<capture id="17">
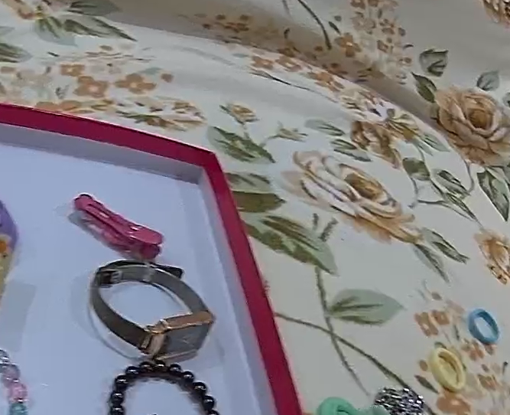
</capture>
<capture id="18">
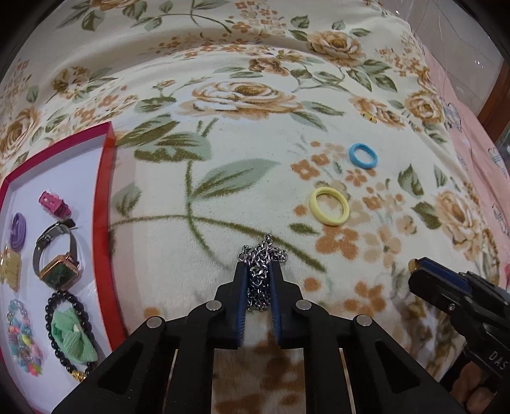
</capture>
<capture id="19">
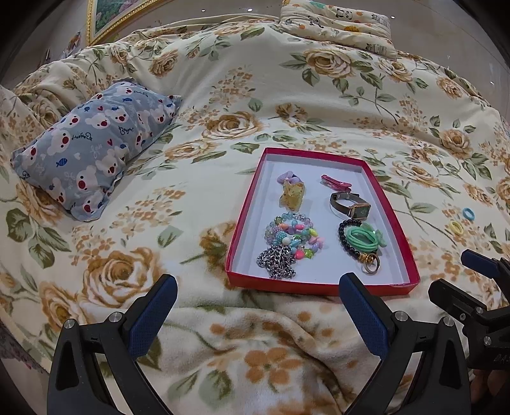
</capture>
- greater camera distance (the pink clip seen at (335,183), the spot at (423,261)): The pink clip seen at (335,183).
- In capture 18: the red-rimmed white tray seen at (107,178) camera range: 0.14 meters.
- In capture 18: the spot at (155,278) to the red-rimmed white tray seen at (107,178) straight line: 0.10 meters.
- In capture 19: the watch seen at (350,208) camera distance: 0.26 meters.
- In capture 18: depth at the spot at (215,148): 0.18 meters.
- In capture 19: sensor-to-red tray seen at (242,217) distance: 0.24 meters.
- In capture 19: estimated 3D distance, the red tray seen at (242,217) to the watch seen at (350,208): 0.15 meters.
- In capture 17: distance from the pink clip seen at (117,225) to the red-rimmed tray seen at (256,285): 0.09 meters.
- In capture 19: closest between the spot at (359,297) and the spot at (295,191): The spot at (359,297).
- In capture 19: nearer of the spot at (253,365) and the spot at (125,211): The spot at (253,365).
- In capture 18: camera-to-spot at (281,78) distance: 0.29 meters.
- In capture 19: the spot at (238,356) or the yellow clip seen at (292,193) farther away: The yellow clip seen at (292,193).
